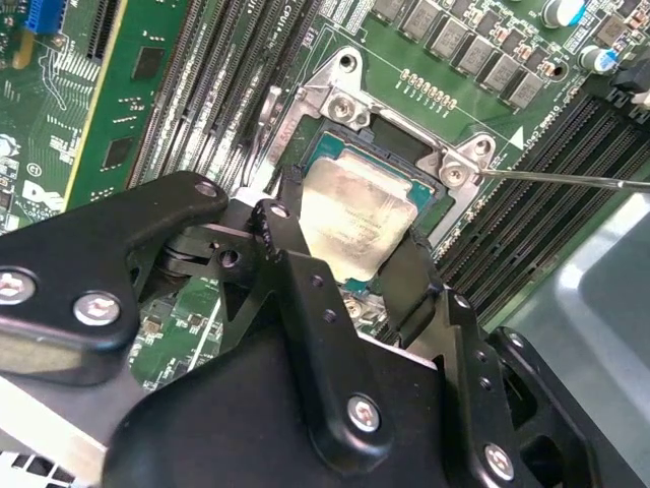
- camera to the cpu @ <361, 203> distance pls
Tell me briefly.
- 14.0 cm, roughly.
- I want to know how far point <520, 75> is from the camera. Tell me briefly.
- I'd say 12.8 cm.
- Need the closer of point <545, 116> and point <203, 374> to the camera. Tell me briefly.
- The nearer one is point <203, 374>.
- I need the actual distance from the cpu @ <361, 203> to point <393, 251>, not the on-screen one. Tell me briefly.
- I'd say 2.5 cm.
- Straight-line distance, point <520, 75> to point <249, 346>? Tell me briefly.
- It comes to 11.9 cm.
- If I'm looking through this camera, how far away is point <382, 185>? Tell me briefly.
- It's 13.8 cm away.
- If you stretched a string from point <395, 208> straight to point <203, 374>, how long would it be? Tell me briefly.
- My estimate is 9.5 cm.
